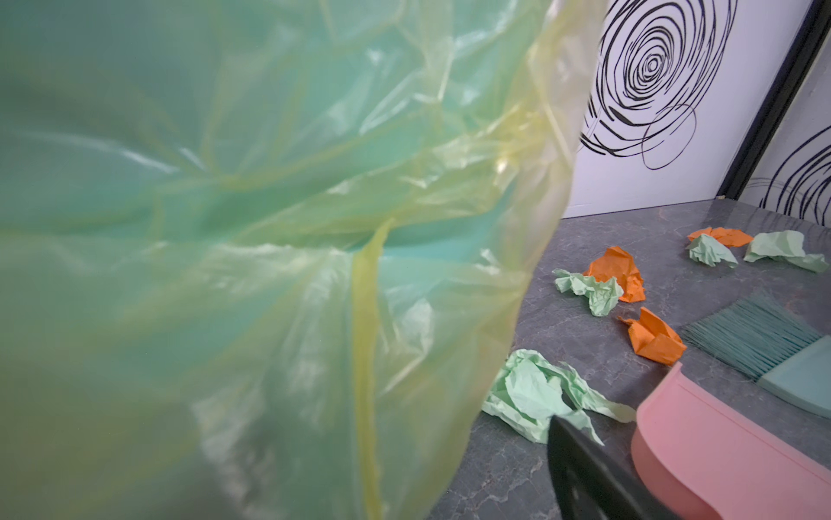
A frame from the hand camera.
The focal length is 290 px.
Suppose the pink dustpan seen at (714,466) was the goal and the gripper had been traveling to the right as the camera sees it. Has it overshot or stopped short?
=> stopped short
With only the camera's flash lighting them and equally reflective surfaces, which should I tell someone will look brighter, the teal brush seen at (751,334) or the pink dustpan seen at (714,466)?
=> the pink dustpan
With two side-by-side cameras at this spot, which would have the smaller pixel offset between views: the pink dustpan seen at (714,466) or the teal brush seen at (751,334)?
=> the teal brush
